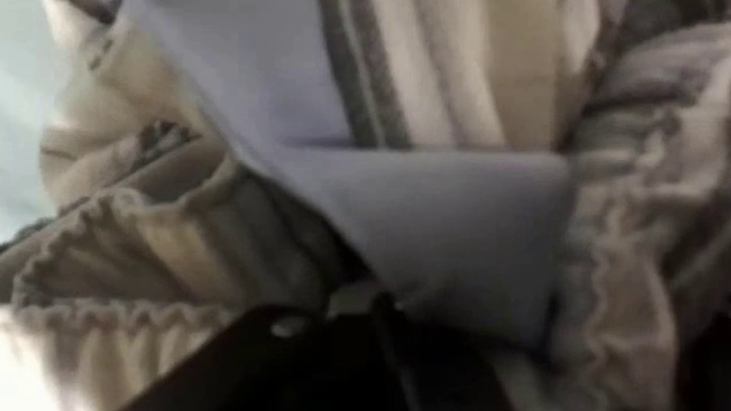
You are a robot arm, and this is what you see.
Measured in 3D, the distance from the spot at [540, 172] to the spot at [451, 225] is 0.5 inches.
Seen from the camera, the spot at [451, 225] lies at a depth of 4.4 inches.
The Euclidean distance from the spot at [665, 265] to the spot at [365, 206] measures 1.5 inches.
